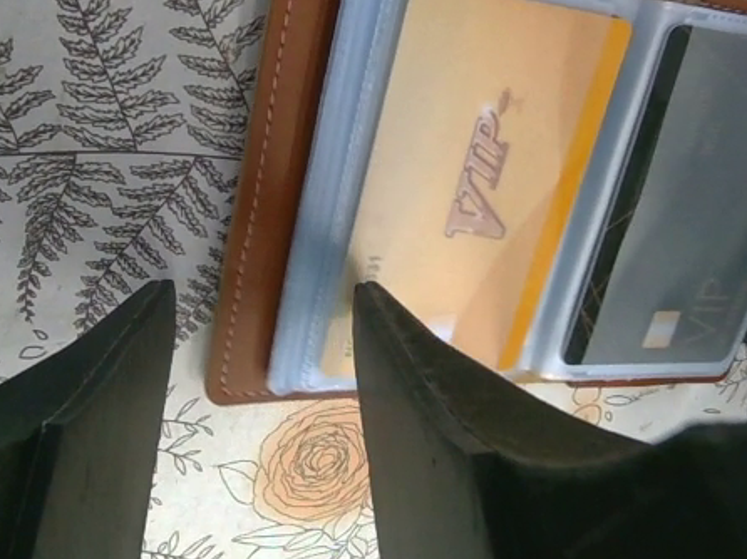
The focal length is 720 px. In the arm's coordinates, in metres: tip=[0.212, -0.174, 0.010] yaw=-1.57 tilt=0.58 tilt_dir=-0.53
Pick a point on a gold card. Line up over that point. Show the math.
Gold card: at (504, 71)
Spot straight below the gripper: (260, 289)
Offset right in the picture ~ 0.049 m
Offset up in the picture ~ 0.045 m
Picture right, in the arm's axes = (cos(yaw), sin(yaw)) = (cos(-1.57), sin(-1.57)) = (0.001, -1.000)
Picture up, in the arm's axes = (-sin(yaw), cos(yaw)) = (1.000, 0.001)
Move = offset right * picture right + offset up * picture up = 0.049 * (0.001, -1.000) + 0.045 * (1.000, 0.001) = (0.045, -0.049) m
Target = tip + move = (0.212, -0.174) + (0.045, -0.049) = (0.257, -0.223) m
Distance to move = sqrt(0.045**2 + (-0.049)**2) = 0.067 m
Lined up before moving (within 0.02 m)? 0.067 >= 0.02, so no
